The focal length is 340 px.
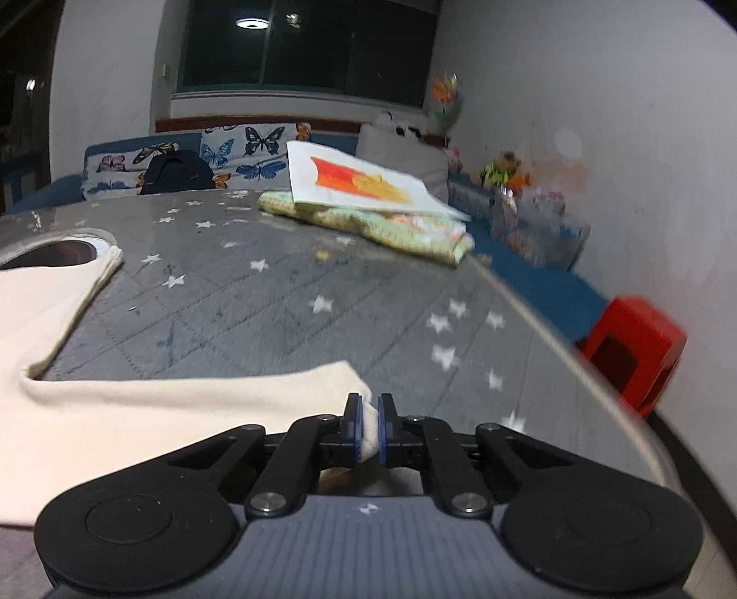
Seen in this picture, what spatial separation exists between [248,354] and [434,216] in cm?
39.1

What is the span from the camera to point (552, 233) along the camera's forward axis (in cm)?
127.4

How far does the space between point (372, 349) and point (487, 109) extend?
226.0cm

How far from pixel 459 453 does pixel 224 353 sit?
187 mm

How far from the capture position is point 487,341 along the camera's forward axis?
0.279 metres

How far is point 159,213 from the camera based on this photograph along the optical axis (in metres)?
0.449

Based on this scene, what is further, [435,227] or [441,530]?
[435,227]

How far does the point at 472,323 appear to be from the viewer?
29.9 centimetres

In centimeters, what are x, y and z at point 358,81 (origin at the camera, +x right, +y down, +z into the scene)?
(-8.3, -196.9, 234.2)

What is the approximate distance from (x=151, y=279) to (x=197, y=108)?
8.114ft

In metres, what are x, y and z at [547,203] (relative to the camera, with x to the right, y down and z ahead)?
(0.781, -0.502, 1.283)

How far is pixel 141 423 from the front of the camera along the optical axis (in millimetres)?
142

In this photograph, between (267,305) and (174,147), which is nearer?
(267,305)

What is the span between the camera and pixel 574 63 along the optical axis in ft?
3.691

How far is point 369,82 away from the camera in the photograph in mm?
2367

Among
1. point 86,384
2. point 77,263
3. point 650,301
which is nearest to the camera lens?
point 86,384

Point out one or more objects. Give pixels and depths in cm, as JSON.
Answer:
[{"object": "red stool", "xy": [631, 350], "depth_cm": 85.3}, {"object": "red-orange drawing", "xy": [364, 182], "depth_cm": 56.0}, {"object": "floral folded cloth", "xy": [378, 224], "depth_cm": 43.2}]

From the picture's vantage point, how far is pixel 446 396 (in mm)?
218
